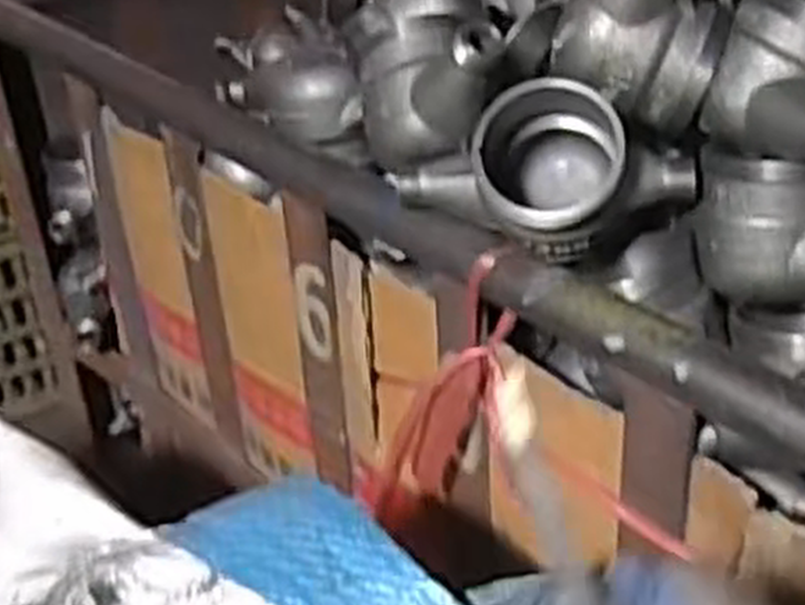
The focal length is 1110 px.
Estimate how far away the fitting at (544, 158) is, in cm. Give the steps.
Edge pixels: (391, 179), (697, 190)
True span ~ 16.6 cm
Span in the image = sqrt((697 - 391)**2 + (190 - 179)**2) = 306 px
Depth = focal length * true span / span in the image = 1110 * 16.6 / 306 = 60.2 cm
